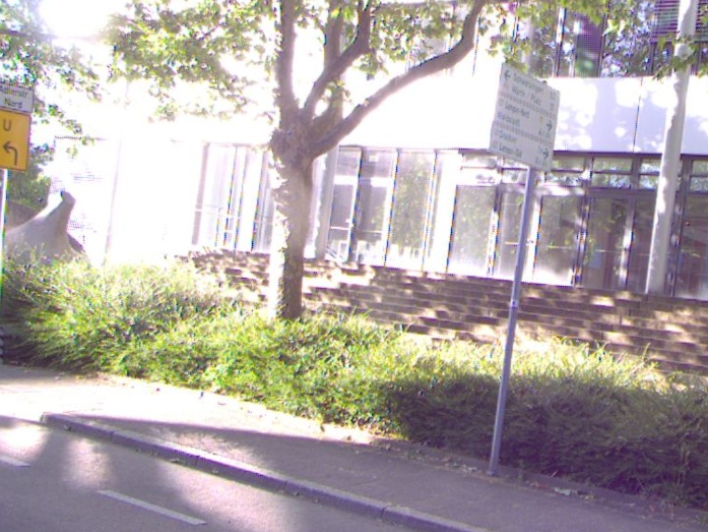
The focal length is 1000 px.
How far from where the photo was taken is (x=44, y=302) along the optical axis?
14.2m

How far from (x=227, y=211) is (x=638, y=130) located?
11.0 metres

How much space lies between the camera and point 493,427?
375 inches

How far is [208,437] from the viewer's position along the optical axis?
987 cm

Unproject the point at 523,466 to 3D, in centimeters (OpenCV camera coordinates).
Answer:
(157, 178, 908)

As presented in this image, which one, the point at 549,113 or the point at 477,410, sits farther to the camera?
the point at 477,410

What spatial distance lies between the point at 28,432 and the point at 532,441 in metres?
4.61

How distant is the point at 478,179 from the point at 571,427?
17.7 m

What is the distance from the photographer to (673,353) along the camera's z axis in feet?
49.9

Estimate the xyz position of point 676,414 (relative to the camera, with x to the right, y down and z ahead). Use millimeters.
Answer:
(2940, 1305, 8810)

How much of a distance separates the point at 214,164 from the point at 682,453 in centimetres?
2555

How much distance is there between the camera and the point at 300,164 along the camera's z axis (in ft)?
39.5

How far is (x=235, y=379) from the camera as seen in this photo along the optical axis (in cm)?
1166

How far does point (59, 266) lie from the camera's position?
16.9 meters

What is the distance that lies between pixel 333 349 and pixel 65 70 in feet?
38.9

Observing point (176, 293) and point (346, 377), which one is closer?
point (346, 377)

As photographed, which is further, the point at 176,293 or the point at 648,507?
the point at 176,293

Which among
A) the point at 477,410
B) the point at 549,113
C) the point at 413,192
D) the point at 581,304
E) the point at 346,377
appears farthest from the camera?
the point at 413,192

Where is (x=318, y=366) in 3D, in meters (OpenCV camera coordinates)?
(-0.36, 1.07, 11.24)

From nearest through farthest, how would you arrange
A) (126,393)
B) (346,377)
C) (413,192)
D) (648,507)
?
1. (648,507)
2. (346,377)
3. (126,393)
4. (413,192)

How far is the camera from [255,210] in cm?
3178

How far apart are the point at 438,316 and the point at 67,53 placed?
897cm

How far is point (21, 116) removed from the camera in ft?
46.3
